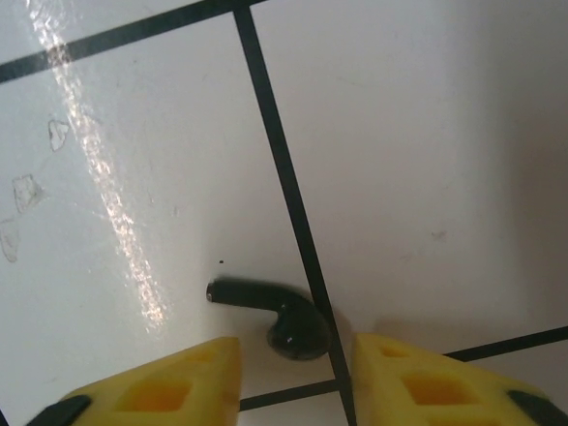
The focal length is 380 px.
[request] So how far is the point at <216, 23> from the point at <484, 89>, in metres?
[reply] Roughly 0.062 metres.
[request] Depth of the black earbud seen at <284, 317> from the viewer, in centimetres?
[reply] Roughly 9.5 centimetres.
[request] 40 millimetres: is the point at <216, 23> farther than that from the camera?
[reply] Yes.
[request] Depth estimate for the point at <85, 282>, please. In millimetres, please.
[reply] Roughly 100 millimetres.
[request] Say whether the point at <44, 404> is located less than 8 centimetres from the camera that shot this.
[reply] No.
